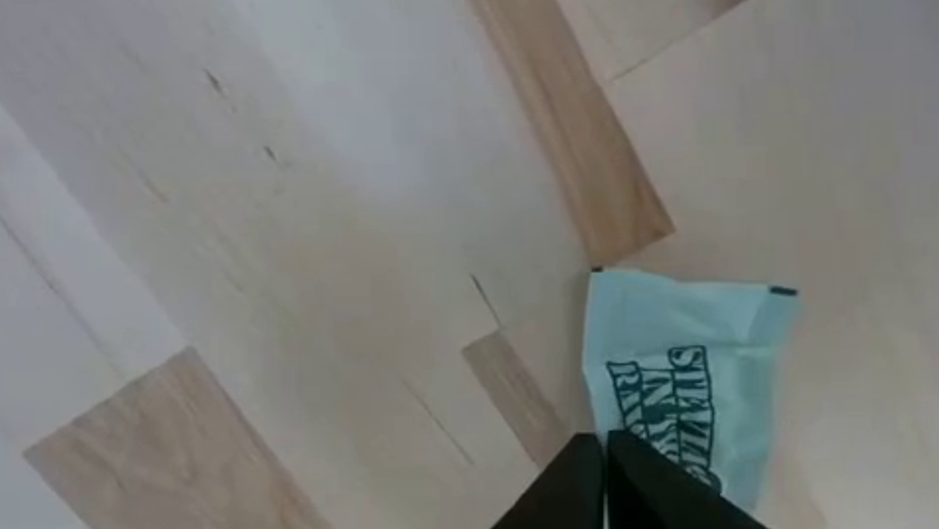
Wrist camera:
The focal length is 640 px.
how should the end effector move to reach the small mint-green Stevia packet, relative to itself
Right: 13 mm, then up: 13 mm, then forward: 1 mm
